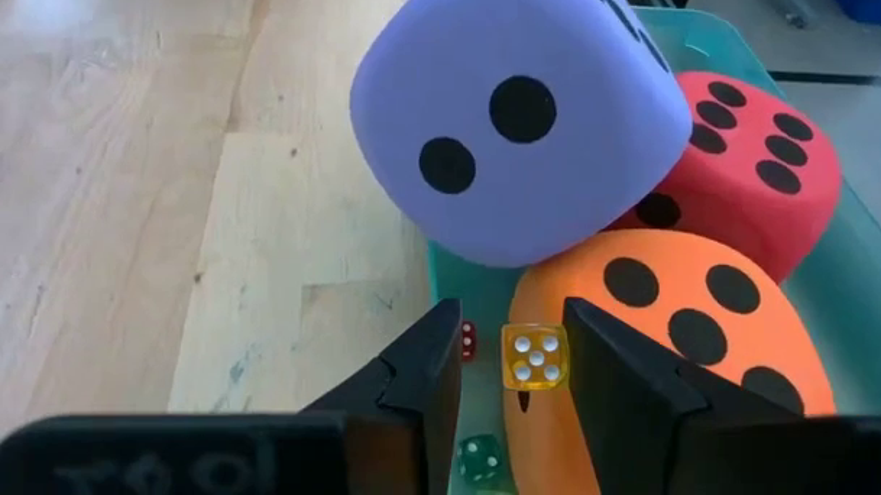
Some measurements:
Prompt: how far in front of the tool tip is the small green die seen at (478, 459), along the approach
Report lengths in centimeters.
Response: About 4 cm.

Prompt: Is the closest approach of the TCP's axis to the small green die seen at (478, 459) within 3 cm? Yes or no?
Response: No.

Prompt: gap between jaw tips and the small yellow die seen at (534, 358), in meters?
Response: About 0.01 m.

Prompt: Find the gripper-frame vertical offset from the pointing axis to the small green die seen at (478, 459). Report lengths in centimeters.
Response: Down 8 cm.

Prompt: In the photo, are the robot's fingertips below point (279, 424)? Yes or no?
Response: No.

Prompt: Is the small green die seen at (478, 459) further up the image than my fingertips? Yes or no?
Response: No.

